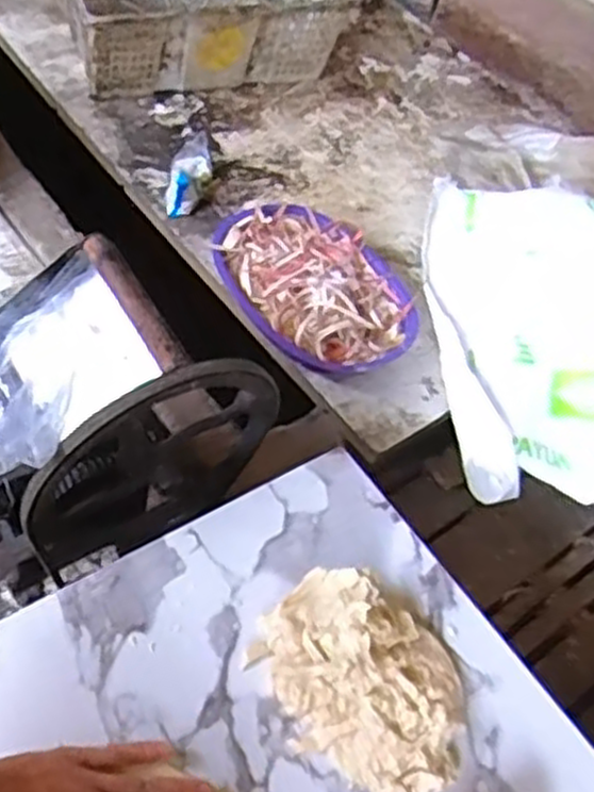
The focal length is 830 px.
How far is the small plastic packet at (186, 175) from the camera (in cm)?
125.5
